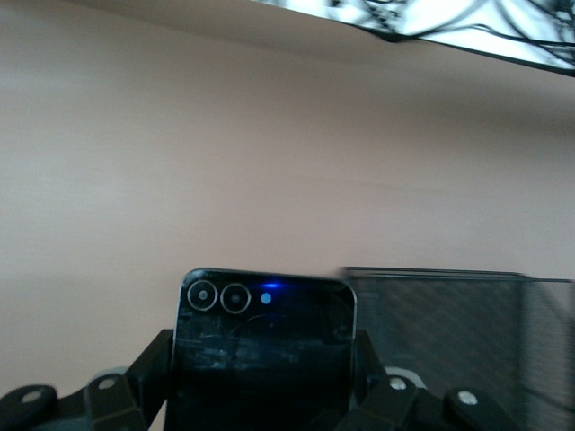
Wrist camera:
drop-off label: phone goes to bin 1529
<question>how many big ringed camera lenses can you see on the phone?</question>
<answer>there are two big ringed lenses.</answer>
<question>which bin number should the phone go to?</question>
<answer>it should go to bin 1529.</answer>
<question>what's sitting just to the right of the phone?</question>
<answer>a dark mesh container</answer>
<question>Quick one: depth of the point at (197,338) in inches? Digits only.</question>
<answer>5.4</answer>
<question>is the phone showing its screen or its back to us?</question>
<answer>its back</answer>
